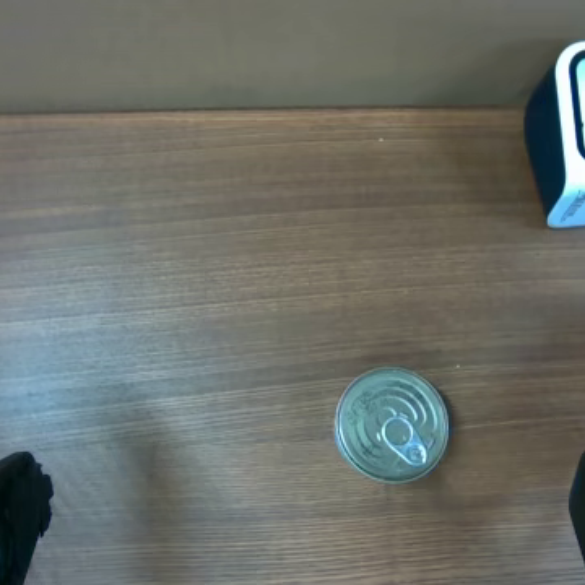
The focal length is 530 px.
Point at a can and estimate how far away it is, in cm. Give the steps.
Location: (394, 416)
Opposite edges: (335, 425), (449, 425)
Span in pixels = 449 - 335 = 114 px
Real span: about 7.6 cm
Distance from the camera = focal length * real span / span in pixels = 530 * 7.6 / 114 = 35.3 cm
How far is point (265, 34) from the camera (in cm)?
40.0
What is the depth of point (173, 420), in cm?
37.6
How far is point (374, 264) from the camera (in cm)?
42.0
